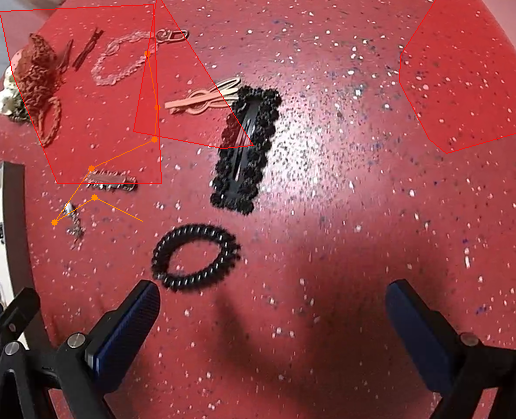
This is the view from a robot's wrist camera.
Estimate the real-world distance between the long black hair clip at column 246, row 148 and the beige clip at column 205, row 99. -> about 4.9 centimetres
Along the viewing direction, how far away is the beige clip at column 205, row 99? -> about 17.1 centimetres
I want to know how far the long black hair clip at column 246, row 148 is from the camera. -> about 15.9 centimetres
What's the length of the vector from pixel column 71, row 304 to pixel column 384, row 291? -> about 27.7 centimetres
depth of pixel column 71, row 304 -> about 21.1 centimetres
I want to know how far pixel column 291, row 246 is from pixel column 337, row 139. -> about 6.9 centimetres
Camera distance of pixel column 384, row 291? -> about 14.1 centimetres
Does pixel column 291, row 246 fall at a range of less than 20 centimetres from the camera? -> yes
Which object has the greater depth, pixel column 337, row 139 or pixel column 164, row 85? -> pixel column 164, row 85
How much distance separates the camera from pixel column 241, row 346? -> about 16.3 centimetres
